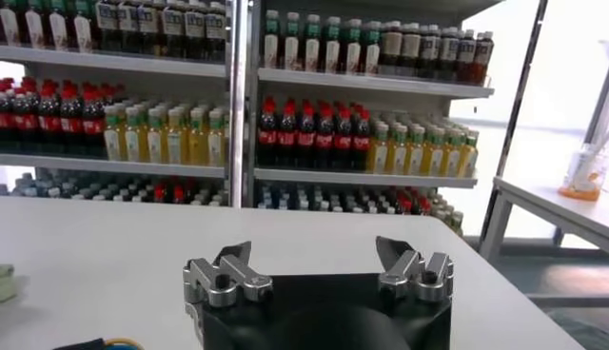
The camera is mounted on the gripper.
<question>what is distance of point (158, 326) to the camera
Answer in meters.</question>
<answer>0.343 meters.</answer>
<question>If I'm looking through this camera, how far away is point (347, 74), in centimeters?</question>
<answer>113.7 centimeters from the camera.</answer>
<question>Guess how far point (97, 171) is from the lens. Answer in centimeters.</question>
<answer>It's about 136.1 centimeters away.</answer>
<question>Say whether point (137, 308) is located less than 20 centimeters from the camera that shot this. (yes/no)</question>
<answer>no</answer>
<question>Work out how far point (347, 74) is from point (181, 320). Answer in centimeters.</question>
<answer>Just about 99.5 centimeters.</answer>
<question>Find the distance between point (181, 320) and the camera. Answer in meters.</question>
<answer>That's 0.354 meters.</answer>
